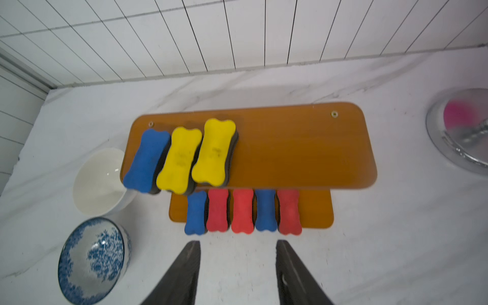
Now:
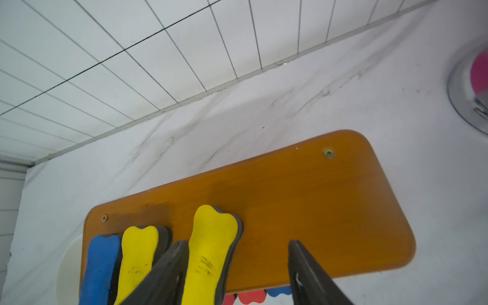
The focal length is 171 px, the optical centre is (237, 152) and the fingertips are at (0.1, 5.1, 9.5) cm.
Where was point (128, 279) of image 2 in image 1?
[174, 159]
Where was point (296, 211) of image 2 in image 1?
[302, 145]
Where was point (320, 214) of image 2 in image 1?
[319, 149]
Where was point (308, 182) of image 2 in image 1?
[316, 129]
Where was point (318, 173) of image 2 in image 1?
[324, 125]
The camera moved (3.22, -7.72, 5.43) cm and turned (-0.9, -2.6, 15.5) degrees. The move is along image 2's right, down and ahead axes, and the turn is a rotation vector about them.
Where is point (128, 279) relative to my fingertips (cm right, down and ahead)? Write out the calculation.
Match in image 1: (174, 159)
Lens distortion: small
With the camera's turn undone = (174, 159) rotated by (0.9, 2.6, -15.5) degrees = (186, 172)
Parallax in y = 172 - 279 = -107 px
Pixels from centre = 172 - 152 = 20 px
Depth = (focal length * move down - pixels from centre * move ahead) / parallax = (171 * (-7.72) - 20 * 5.43) / (-107) = (-1320.12 - 108.6) / (-107) = -1428.72 / (-107) = 13.4 cm
Right of the camera ~ -8.5 cm
Down from the camera ~ 9.3 cm
From the fingertips = (right, down, depth) - fingertips = (-8.5, 9.3, 13.4) - (0.1, 5.1, 9.5) = (-8.6, 4.2, 3.9) cm
Is that point where the fingertips would close? no
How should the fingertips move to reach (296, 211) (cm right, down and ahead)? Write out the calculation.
Match in image 1: (302, 145)
Lens distortion: small
With the camera's turn undone = (302, 145) rotated by (0.9, 2.6, -15.5) degrees = (306, 124)
Parallax in y = 124 - 211 = -87 px
Pixels from centre = 124 - 152 = -28 px
Depth = (focal length * move down - pixels from centre * move ahead) / parallax = (171 * (-7.72) - (-28) * 5.43) / (-87) = (-1320.12 - (-152.04)) / (-87) = -1168.08 / (-87) = 13.4 cm
Right of the camera ~ 4.6 cm
Down from the camera ~ 4.3 cm
From the fingertips = (right, down, depth) - fingertips = (4.6, 4.3, 13.4) - (0.1, 5.1, 9.5) = (4.5, -0.8, 3.9) cm
Is that point where the fingertips would close? no
